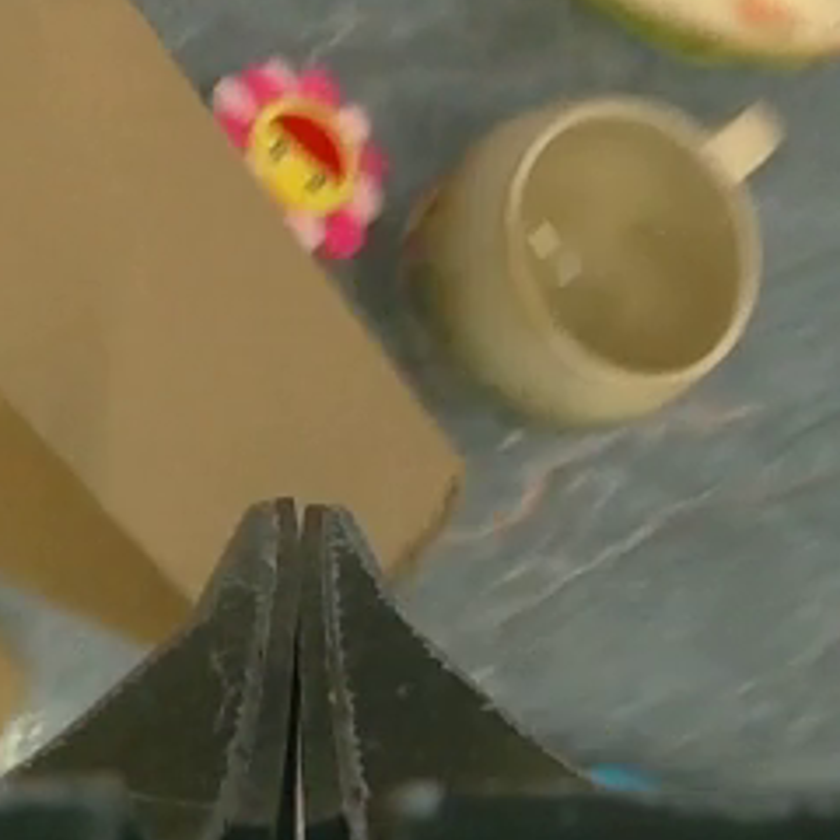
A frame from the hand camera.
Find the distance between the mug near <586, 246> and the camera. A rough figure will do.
45 centimetres
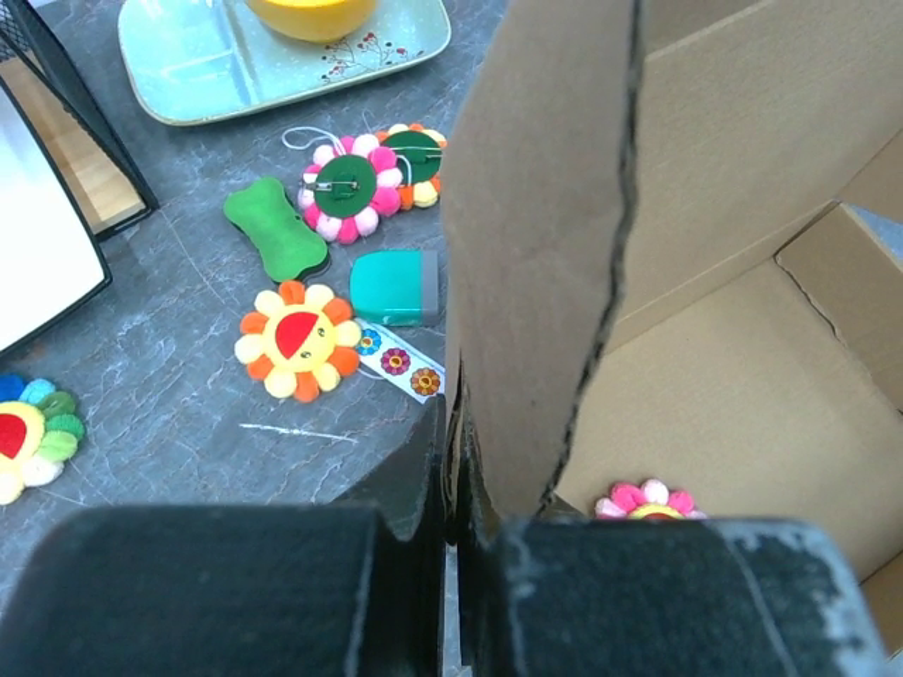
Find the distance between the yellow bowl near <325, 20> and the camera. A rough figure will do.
36 centimetres
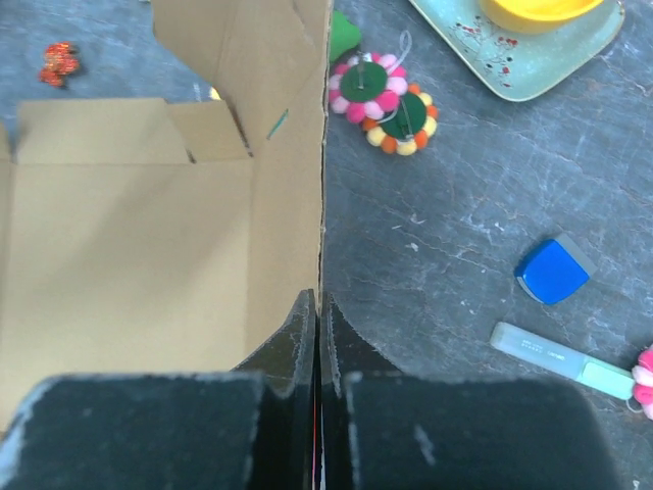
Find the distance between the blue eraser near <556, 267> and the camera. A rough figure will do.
32 centimetres
